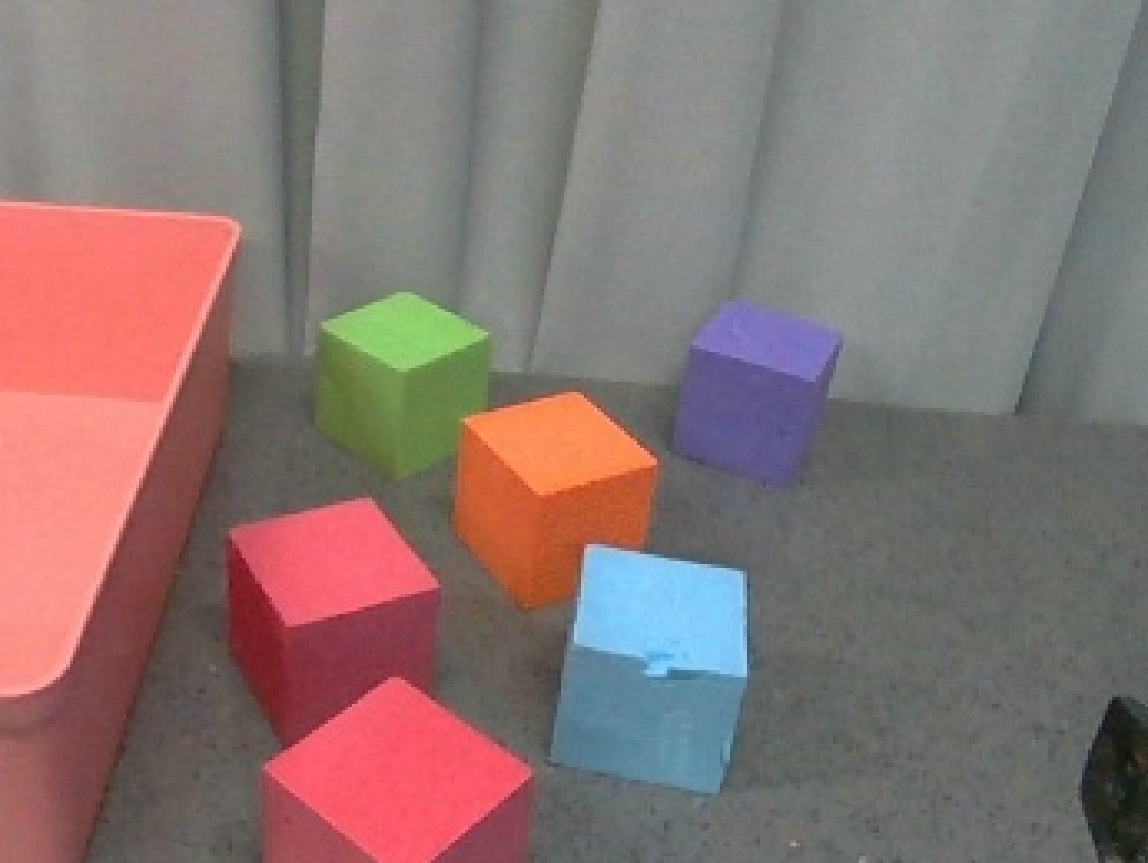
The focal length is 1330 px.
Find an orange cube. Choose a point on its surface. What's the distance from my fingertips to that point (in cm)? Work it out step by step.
Where the fingertips would meet: at (534, 738), depth ≈ 10.2 cm
Orange cube: at (552, 479), depth ≈ 53.1 cm
Forward = object depth - fingertip depth = 53.1 - 10.2 = 42.9 cm
Right of the fingertips ≈ 5.1 cm
Down from the fingertips ≈ -2.6 cm
Distance = √(forward² + right² + down²) = √(42.9² + 5.1² + (-2.6)²) = 43.3 cm
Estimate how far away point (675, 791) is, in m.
0.476
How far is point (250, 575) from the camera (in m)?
0.475
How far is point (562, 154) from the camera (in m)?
0.677
